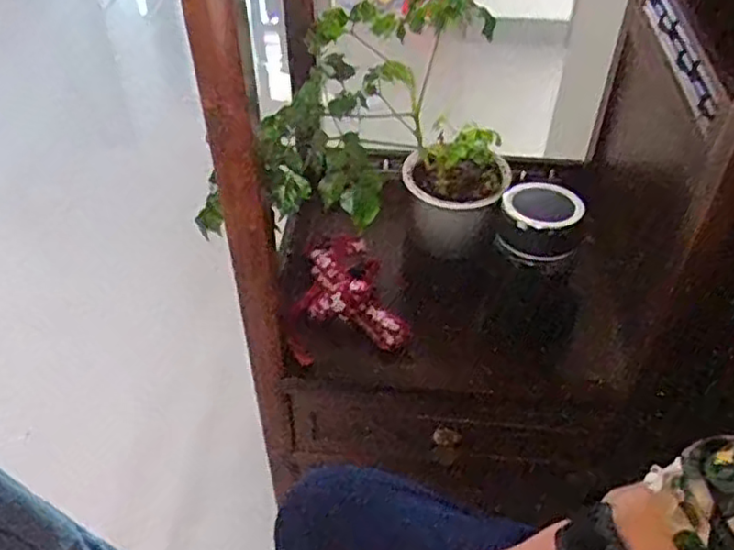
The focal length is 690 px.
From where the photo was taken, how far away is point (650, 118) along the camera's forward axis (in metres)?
0.66

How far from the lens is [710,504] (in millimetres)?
340

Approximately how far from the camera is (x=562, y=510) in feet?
2.35

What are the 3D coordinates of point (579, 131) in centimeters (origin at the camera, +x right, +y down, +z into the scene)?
(40.2, -27.2, 130.9)

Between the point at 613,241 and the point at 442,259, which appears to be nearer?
the point at 613,241

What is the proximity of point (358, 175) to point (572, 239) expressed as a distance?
203mm

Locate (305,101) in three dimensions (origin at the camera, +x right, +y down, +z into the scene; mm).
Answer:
(-54, -154, 611)

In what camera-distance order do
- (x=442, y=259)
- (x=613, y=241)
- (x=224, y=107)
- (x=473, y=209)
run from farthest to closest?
(x=442, y=259), (x=473, y=209), (x=613, y=241), (x=224, y=107)

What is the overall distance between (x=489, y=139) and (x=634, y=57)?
0.16m

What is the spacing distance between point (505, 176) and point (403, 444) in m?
0.30

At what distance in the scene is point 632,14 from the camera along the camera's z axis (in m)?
0.70

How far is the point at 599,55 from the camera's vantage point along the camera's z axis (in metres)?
1.10

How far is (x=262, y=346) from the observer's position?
2.170ft

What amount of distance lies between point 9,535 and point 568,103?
115.0 cm

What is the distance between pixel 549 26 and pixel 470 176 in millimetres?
1616

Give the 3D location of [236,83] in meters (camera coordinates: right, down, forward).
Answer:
(-0.086, -0.126, 0.455)

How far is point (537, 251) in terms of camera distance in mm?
645

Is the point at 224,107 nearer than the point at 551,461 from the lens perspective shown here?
Yes

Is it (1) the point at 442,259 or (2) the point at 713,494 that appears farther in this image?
(1) the point at 442,259

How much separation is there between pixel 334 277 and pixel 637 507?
17.56 inches

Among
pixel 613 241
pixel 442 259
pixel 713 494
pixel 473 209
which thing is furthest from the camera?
pixel 442 259

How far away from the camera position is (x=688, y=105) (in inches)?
22.19

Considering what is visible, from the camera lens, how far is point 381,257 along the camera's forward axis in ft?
2.66
